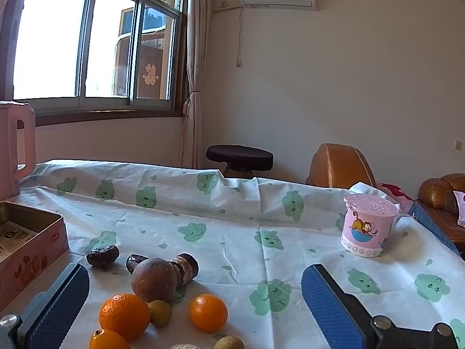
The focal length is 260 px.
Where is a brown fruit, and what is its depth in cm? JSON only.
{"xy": [155, 278], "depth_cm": 23.7}
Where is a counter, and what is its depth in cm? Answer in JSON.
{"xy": [275, 220], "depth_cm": 46.3}
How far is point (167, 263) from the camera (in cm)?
25.9
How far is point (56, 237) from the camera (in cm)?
30.5
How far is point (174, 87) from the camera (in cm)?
235.6
